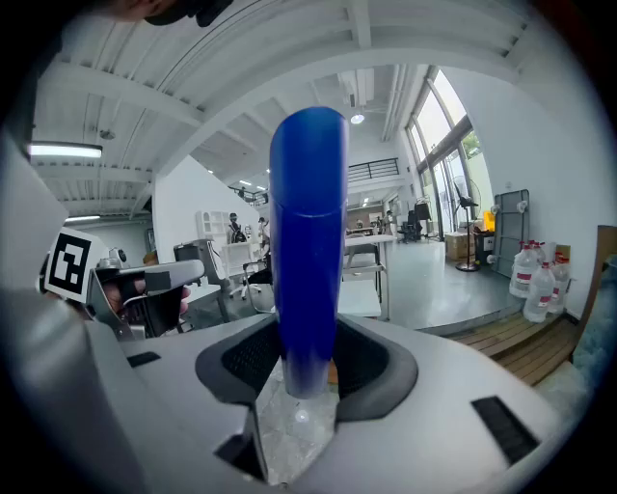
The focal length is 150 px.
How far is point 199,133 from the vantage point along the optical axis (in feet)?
4.160

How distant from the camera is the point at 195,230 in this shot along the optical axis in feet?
10.608

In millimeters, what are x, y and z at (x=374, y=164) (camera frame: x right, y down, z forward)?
(2772, -3368, 5404)

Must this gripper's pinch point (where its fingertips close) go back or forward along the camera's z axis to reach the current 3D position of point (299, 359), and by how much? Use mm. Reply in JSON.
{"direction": "back", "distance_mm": 31}

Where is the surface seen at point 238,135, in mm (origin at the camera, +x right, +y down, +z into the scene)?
(-3098, -4773, 5148)

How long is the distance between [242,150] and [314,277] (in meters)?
8.080

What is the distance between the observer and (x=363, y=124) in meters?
4.968

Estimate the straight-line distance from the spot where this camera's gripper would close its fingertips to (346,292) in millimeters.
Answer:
858

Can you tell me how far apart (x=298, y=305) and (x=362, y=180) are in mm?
6573

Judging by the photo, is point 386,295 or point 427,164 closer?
point 386,295

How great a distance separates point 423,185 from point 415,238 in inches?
73.45

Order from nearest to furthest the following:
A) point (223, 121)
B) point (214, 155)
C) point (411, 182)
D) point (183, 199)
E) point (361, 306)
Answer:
point (361, 306) → point (223, 121) → point (183, 199) → point (411, 182) → point (214, 155)

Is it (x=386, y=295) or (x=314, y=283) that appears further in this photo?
(x=386, y=295)

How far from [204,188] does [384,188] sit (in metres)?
6.532

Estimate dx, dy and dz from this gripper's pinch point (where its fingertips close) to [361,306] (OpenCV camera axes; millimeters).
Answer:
(281, 275, 601)

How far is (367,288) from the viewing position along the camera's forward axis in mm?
877

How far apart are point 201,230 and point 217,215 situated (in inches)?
28.68

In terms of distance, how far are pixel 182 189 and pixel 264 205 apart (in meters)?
4.456

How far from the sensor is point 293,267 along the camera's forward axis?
6.2 centimetres

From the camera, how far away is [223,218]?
4018 millimetres

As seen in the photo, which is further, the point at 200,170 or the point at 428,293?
the point at 200,170

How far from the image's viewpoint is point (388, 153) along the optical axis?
5.117m

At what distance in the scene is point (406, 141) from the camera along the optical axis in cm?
401.8

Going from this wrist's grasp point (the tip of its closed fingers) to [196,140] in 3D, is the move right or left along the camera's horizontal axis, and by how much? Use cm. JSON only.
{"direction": "left", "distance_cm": 145.3}

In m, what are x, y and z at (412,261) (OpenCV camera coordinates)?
(2.016, 0.351, 2.486)

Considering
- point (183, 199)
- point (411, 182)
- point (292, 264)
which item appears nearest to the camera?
point (292, 264)

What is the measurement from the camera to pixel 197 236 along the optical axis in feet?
10.804
